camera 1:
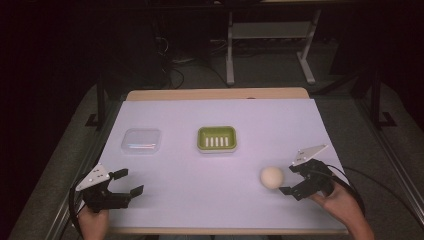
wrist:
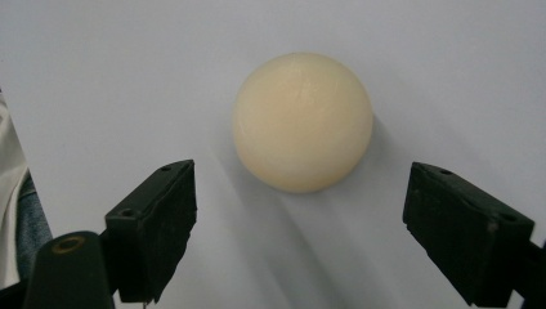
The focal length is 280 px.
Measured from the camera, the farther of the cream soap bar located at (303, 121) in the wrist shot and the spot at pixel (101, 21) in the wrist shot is the spot at pixel (101, 21) in the wrist shot.
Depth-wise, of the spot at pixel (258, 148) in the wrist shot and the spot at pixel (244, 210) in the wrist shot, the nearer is the spot at pixel (258, 148) in the wrist shot.
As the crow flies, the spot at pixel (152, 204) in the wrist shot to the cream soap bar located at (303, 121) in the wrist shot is 7.3 centimeters.
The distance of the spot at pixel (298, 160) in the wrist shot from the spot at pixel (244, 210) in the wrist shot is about 4.6 centimeters.
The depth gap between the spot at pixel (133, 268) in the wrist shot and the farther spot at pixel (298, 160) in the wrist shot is 5.7 centimeters.
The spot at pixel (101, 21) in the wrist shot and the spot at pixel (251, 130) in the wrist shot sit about 14.9 centimeters from each other.
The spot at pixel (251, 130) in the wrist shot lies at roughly 12.8 centimeters from the camera.
